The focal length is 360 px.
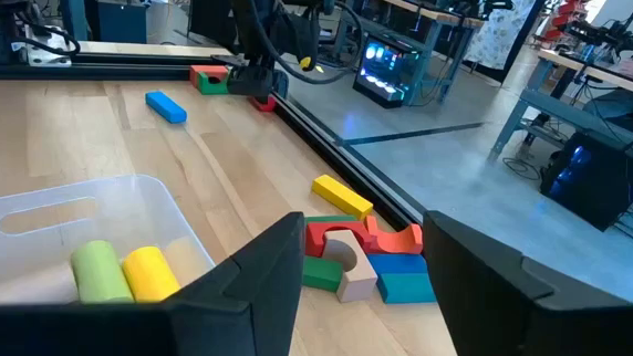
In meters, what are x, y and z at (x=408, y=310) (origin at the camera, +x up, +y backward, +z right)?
(-0.122, -0.333, 0.085)

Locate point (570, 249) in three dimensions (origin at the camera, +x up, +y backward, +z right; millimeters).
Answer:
(-423, -2097, 1507)

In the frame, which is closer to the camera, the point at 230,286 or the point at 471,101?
the point at 230,286

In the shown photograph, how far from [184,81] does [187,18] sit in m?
3.622

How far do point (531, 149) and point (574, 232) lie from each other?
125.2cm

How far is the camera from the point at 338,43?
427.9 cm

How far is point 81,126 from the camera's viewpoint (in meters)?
0.465

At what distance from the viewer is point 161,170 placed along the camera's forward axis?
424 mm

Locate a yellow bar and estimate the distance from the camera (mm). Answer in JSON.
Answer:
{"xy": [342, 196], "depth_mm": 432}

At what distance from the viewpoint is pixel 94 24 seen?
2291 millimetres

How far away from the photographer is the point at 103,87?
56.6cm

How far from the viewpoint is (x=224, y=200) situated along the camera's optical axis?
405mm

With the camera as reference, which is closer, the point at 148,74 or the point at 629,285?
the point at 148,74

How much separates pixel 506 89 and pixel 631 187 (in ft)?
9.829

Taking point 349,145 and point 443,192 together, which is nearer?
point 443,192

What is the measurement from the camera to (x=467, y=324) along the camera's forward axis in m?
0.080

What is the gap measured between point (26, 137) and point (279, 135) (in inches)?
12.20

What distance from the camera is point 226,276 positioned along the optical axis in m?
0.067
